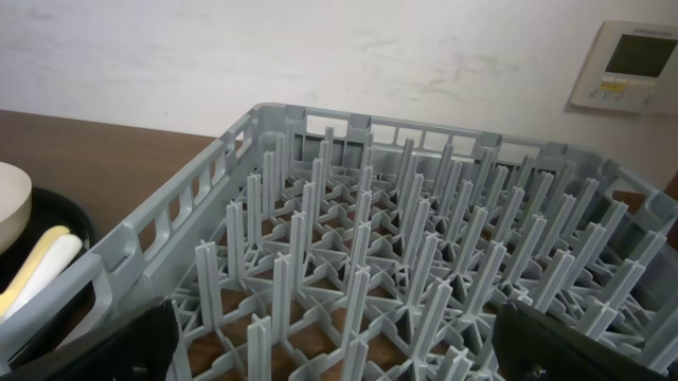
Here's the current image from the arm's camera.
What distance separates the surface at x=49, y=319 from the surface at x=259, y=127? Report lengths in inches. Roughly is fine. -> 14 in
What distance separates the surface at x=326, y=39 from the surface at x=453, y=253? Report lengths in inches. Roughly is fine. -> 15 in
What distance separates the surface at x=202, y=127 from the surface at x=626, y=328? Report lengths in inches. Roughly is fine. -> 25 in
Looking at this photo, what's the depth of the surface at x=326, y=39? Report lengths in inches. Roughly is fine. -> 21 in
distance from camera to the surface at x=453, y=253? Report lengths in inches. Roughly is fine. -> 15 in
Which object lies further away from the lens, the surface at x=259, y=127 or the surface at x=202, y=127? -> The surface at x=202, y=127
